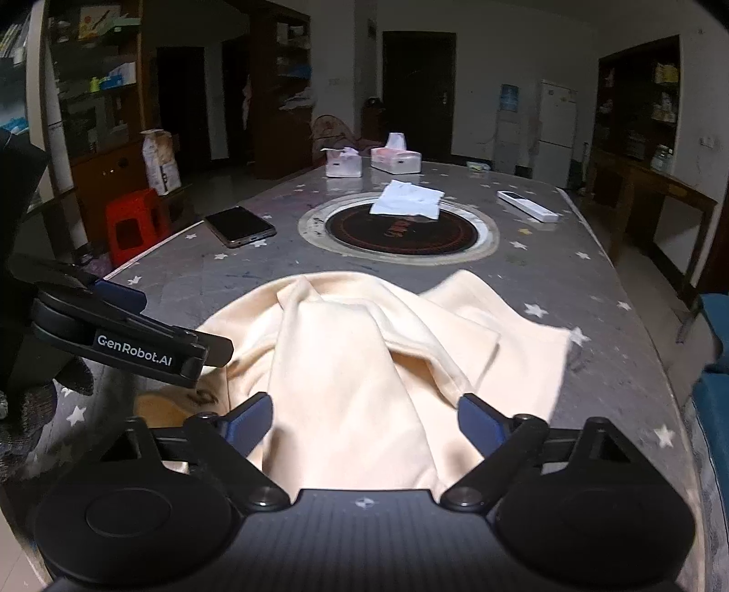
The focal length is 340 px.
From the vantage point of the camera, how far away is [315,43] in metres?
3.24

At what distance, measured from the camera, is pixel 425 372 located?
0.738ft

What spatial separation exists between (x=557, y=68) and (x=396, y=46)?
2.29 meters

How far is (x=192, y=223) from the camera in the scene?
2316mm

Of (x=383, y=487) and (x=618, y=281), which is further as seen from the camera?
(x=618, y=281)

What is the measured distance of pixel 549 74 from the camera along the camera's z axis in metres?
3.19

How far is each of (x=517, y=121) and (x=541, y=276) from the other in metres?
4.61

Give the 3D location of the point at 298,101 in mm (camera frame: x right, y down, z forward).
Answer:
(-812, -2643, 3537)

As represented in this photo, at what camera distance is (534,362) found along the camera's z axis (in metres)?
0.24

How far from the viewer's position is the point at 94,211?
1.50 meters

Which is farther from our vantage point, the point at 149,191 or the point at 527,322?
the point at 149,191

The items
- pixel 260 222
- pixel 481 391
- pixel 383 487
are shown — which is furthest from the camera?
pixel 260 222

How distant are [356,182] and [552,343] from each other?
617mm

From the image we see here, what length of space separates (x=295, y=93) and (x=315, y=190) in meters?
3.82

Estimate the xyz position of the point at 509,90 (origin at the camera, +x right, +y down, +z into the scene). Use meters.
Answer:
(1.970, -3.061, 3.549)

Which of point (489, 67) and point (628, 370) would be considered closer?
point (628, 370)

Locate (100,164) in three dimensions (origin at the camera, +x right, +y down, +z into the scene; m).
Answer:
(-1.630, -0.936, 1.462)

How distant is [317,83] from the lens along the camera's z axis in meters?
3.57

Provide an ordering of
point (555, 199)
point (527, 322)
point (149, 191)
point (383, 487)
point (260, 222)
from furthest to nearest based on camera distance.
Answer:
point (149, 191), point (555, 199), point (260, 222), point (527, 322), point (383, 487)

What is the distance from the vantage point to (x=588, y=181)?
2081mm

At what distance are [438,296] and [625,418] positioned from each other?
0.637ft

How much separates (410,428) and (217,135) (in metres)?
5.26

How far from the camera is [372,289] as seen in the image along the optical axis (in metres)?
0.28
